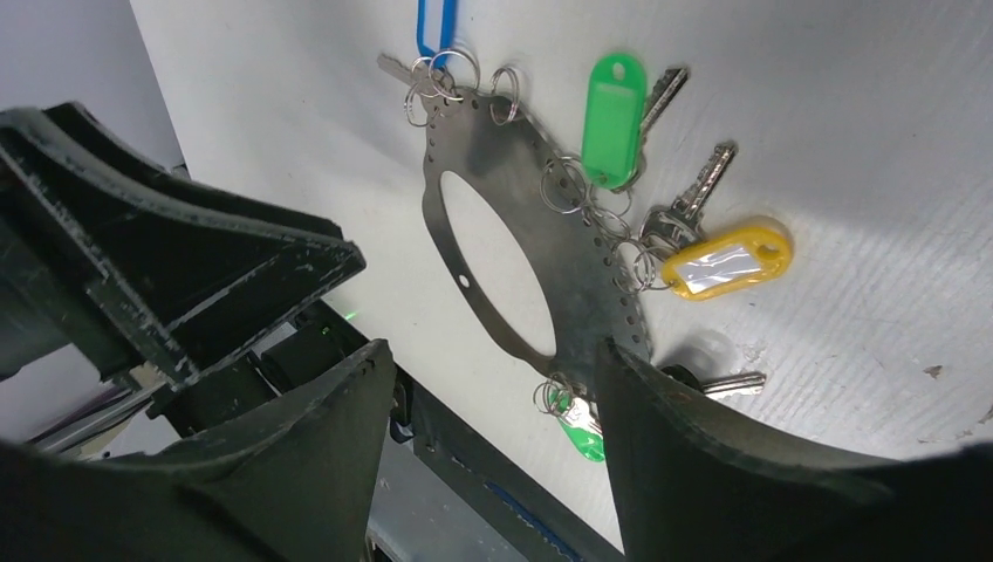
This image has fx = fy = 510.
From the viewpoint of this photo, the green tag at 618,82 is 17.9 cm away.
Side to side, the width of the green tag at 618,82 is about 2.1 cm.
End to end, the green tag at 618,82 spans about 4.9 cm.
The real-world length of the yellow tag at 746,256 comes to approximately 4.8 cm.
The segment joining the yellow tag at 746,256 and the green tag at 618,82 has a length of 7.7 cm.
